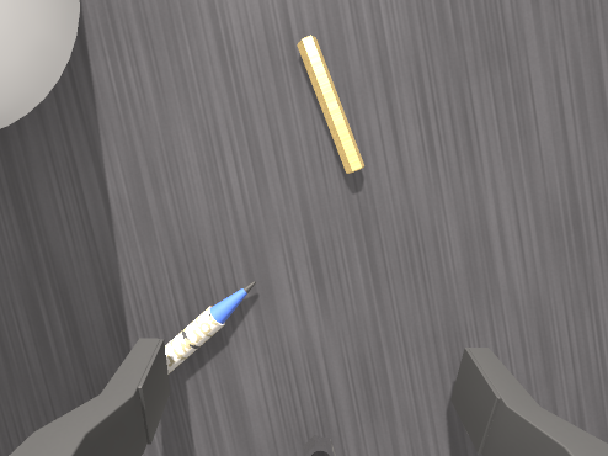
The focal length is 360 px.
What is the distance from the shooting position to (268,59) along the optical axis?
0.108m

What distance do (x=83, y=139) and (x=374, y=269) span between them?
0.332 ft

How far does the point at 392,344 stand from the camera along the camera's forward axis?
4.74 inches

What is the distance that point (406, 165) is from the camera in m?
0.114

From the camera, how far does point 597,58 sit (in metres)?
0.113

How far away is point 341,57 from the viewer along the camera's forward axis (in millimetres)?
109

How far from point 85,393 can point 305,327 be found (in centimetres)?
7.7

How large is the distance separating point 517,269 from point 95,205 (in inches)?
5.36

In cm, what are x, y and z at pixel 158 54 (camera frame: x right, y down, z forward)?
(-4.5, -5.3, 10.7)

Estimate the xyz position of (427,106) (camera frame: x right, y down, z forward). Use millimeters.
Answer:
(38, -37, 112)

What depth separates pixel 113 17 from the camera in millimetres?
105

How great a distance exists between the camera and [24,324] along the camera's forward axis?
0.375 ft

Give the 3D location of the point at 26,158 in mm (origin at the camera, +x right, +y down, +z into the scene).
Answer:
(-88, -22, 108)

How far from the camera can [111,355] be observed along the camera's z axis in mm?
117

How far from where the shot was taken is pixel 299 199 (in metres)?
0.114

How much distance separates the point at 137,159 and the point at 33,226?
0.132 feet
